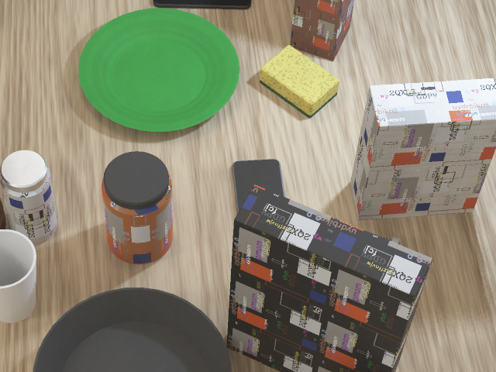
- Depth reading at the sponge at <299, 80>?
- 1.71m
- Depth reading at the jar at <138, 207>?
- 1.46m
- Depth reading at the box at <318, 290>?
- 1.29m
- Depth reading at the spot at pixel <215, 250>?
- 1.59m
